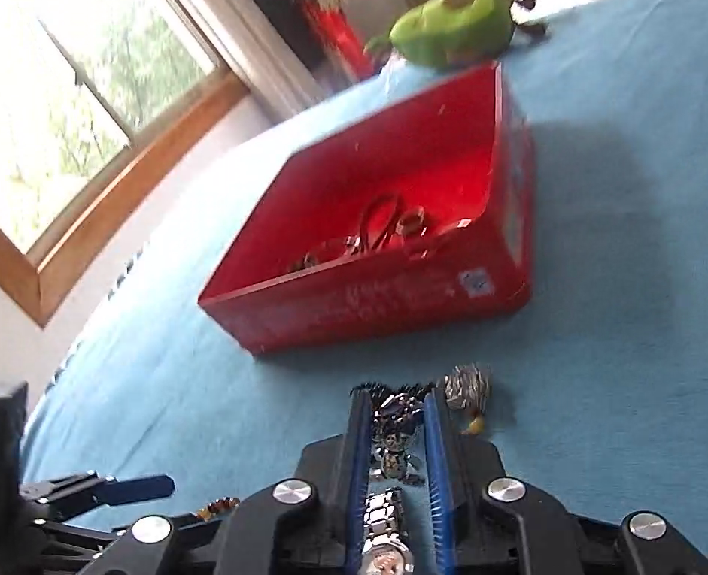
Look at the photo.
Is the watch at (386, 555) farther from the camera than point (253, 441), or is it the other way around?
point (253, 441)
Is point (641, 228) farther from the camera than point (435, 405), or is it the other way around?
point (641, 228)
Is point (128, 361) farther from the camera than point (372, 19), or is it the other way around?
point (372, 19)
Is point (190, 439) farther from the camera than point (645, 171), or is it the other way around?
point (190, 439)
Please compute the straight-line distance between point (435, 405) and the watch at (386, 555). Give it in centimetres. Round it. Digits only.
13
How far do you reckon point (128, 361) is from point (253, 441)? Give it in centimetres. Round it. Digits only.
34
Straight-line distance, point (190, 439) to point (372, 19)? Give it in centimetres. Round it. Digits only.
297
How much distance lies between point (645, 171) and point (641, 228), point to point? Give it in centimetres. Round it. Digits only.
6
